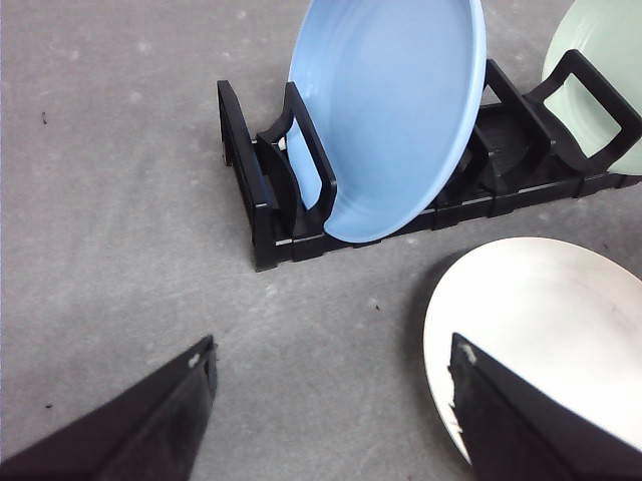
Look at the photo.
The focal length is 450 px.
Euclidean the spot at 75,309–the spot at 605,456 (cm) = 32.4
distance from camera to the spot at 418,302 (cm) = 35.1
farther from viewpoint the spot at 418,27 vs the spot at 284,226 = spot at 284,226
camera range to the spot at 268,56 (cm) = 48.9
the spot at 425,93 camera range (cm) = 28.7
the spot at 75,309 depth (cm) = 31.1
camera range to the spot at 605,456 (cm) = 7.3
